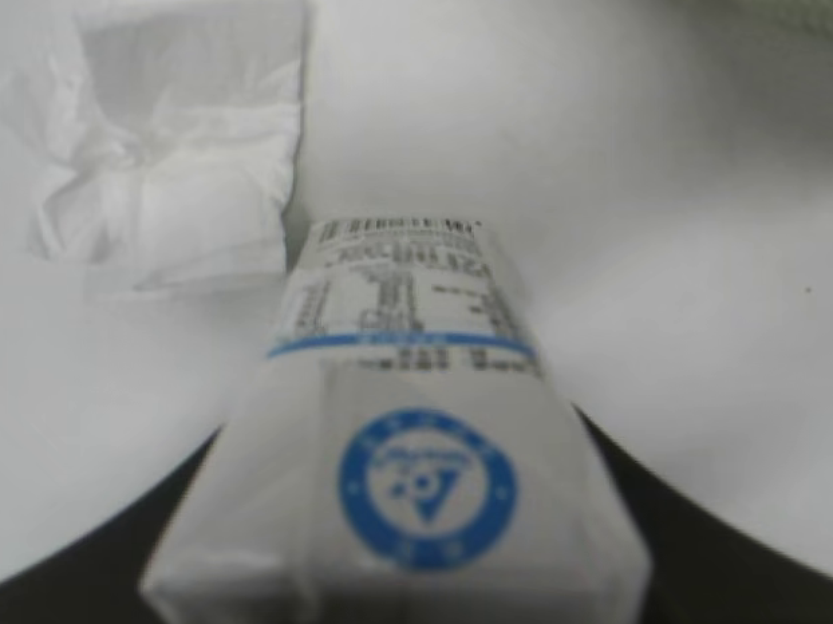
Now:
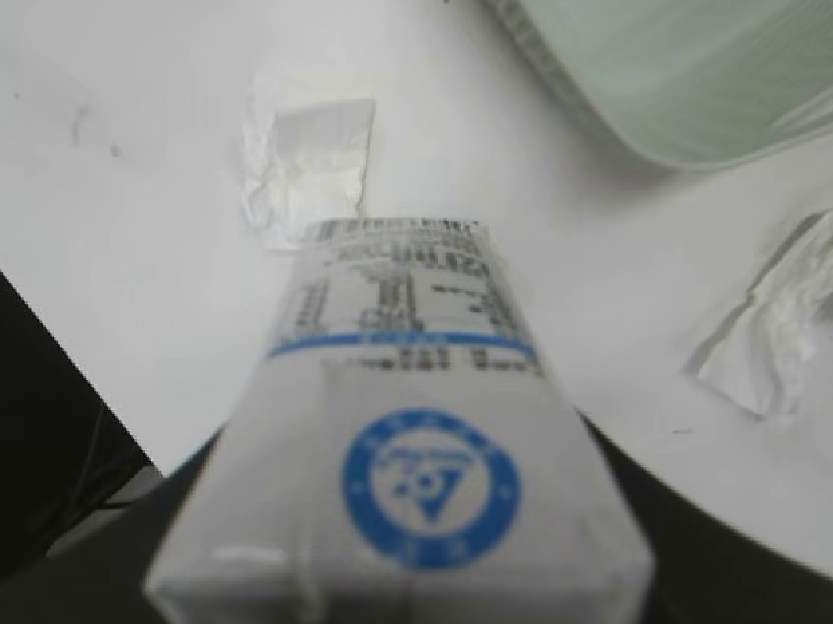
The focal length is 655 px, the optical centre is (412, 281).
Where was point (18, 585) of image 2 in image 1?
on the gripper
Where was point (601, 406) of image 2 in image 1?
hidden
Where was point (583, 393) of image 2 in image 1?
hidden
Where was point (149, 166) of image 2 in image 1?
out of view
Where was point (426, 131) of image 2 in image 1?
[414, 64]
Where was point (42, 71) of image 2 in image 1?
out of view
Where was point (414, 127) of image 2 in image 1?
[390, 57]
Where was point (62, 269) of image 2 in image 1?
out of view
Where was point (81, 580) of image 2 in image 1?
on the gripper
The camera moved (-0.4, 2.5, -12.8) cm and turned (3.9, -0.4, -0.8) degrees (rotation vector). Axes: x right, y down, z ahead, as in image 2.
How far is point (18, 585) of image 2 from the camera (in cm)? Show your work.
Same point in image 1: it moves with the camera, so can't triangulate
Estimated depth: about 6.2 cm
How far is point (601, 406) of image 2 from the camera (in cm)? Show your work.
Same point in image 1: hidden, so can't triangulate
Estimated depth: about 29.7 cm
